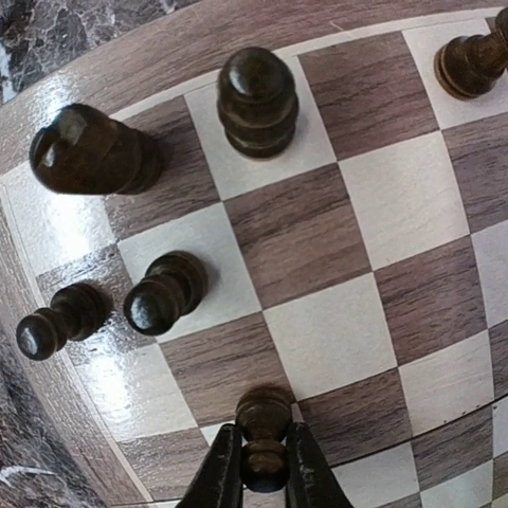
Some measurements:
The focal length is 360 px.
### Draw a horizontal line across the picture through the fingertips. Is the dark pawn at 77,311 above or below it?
Above

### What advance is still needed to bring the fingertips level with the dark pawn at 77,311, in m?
Approximately 0.008 m

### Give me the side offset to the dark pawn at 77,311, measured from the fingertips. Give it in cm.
Left: 4.8 cm

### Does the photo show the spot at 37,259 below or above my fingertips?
Above

